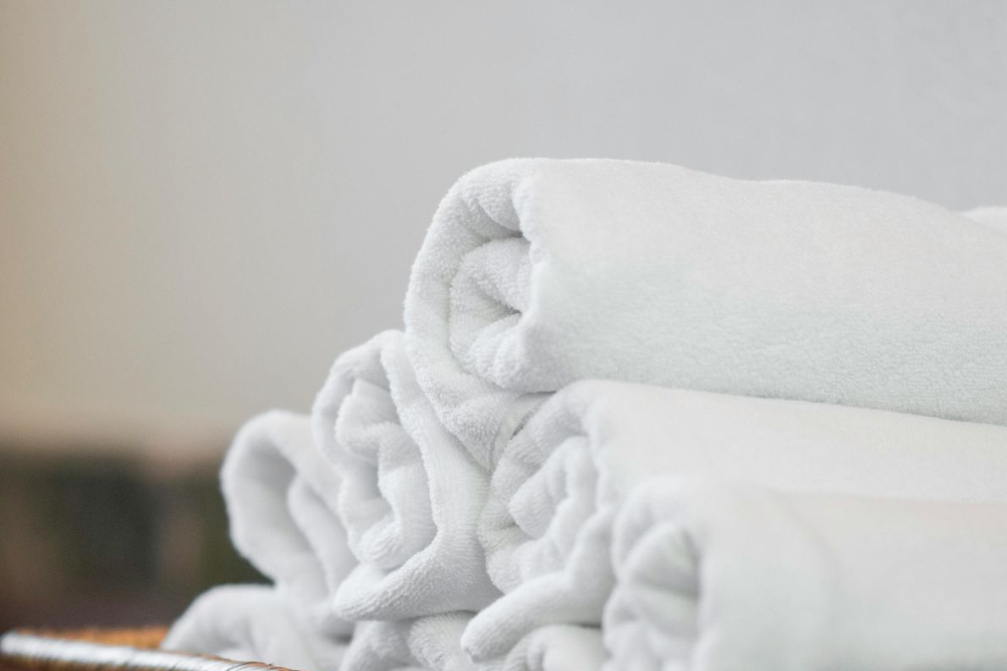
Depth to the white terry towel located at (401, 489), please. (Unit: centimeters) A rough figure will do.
~99 centimeters
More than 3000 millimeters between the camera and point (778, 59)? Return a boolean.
false
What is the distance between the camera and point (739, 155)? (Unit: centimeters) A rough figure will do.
~132 centimeters
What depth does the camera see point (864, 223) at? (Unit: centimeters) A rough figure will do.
~100 centimeters
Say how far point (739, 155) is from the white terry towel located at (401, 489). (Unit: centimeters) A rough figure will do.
~41 centimeters
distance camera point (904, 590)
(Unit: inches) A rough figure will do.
~34 inches
